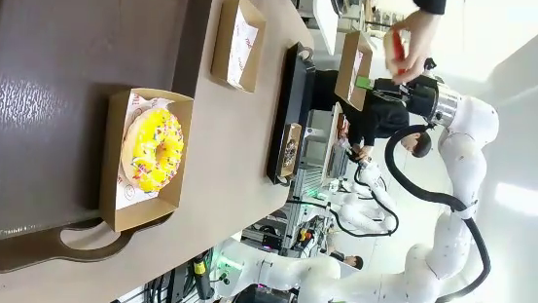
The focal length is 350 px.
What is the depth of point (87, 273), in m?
0.36
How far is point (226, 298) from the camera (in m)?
1.23
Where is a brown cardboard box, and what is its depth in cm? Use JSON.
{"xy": [134, 215], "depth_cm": 38.3}
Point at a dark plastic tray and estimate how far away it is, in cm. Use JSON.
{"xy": [87, 30], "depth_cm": 28.0}
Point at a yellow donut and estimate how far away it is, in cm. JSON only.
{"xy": [152, 149], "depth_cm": 36.6}
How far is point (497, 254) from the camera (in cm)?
276.3
